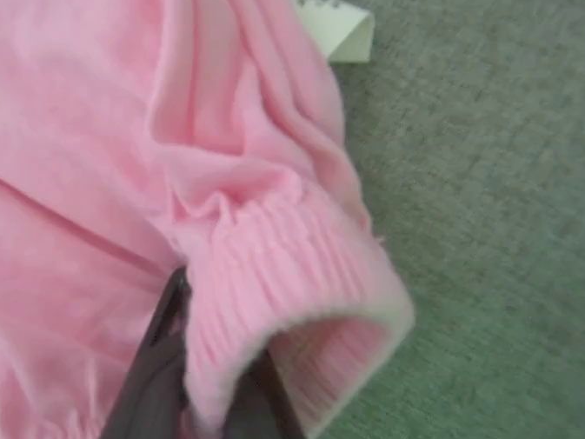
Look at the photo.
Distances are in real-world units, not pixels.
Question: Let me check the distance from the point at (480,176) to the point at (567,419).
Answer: That's roughly 5 centimetres.

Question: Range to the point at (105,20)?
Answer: 9 centimetres or so.

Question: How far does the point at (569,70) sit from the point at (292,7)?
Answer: Best guess: 5 centimetres.

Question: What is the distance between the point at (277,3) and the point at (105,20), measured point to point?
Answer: Estimated: 4 centimetres.

